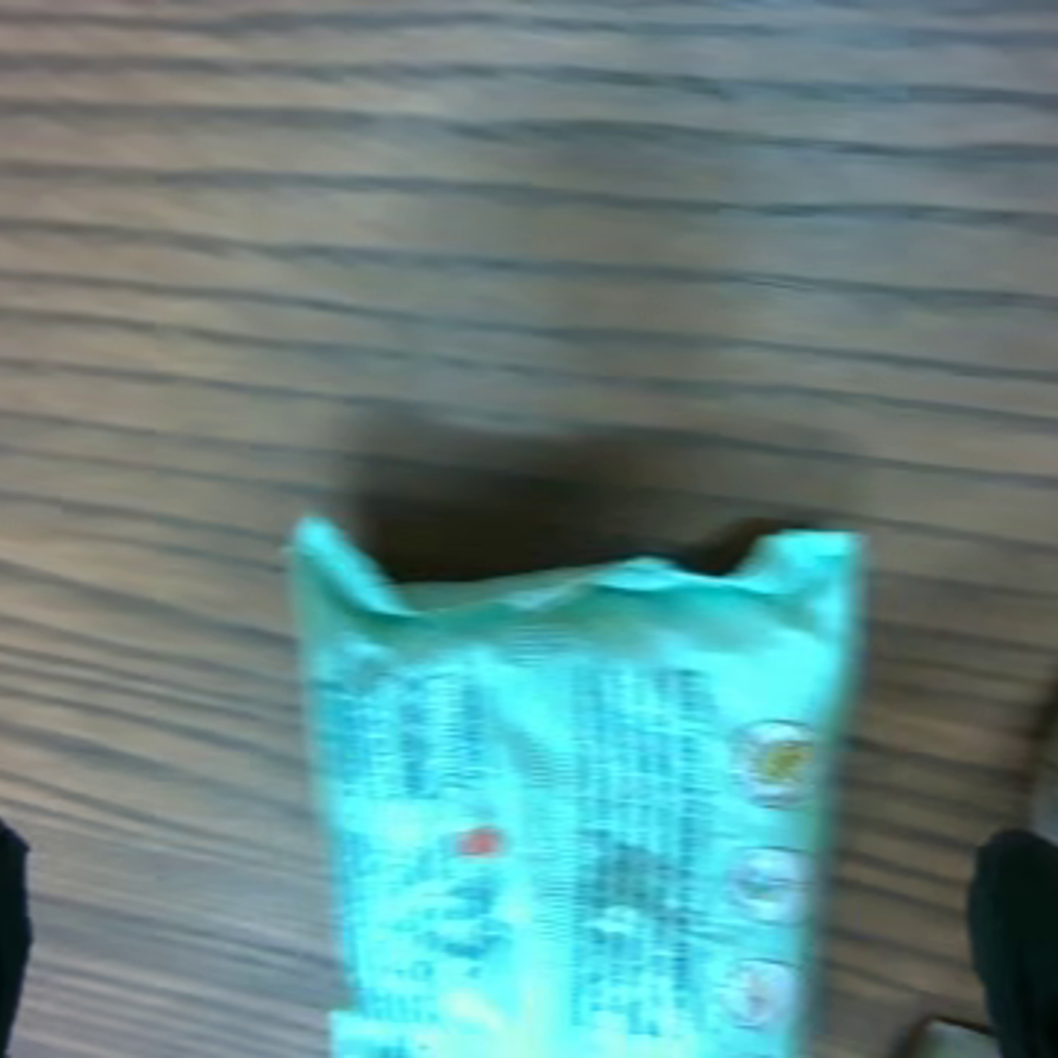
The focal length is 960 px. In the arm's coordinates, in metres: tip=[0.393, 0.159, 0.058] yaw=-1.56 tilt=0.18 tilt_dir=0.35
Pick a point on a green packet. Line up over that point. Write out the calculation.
Green packet: pixel (580, 718)
Going straight down, the gripper lands at: (540, 702)
Offset right in the picture ~ 0.005 m
Offset up in the picture ~ -0.002 m
Picture right, in the arm's axes = (cos(yaw), sin(yaw)) = (cos(-1.56), sin(-1.56)) = (0.011, -1.000)
Picture up, in the arm's axes = (-sin(yaw), cos(yaw)) = (1.000, 0.011)
Move = offset right * picture right + offset up * picture up = 0.005 * (0.011, -1.000) + (-0.002) * (1.000, 0.011) = (-0.002, -0.005) m
Target = tip + move = (0.393, 0.159) + (-0.002, -0.005) = (0.391, 0.154) m
Length of the move = sqrt((-0.002)**2 + (-0.005)**2) = 0.005 m
Lined up before the move (within 0.02 m)? 0.005 < 0.02, so yes
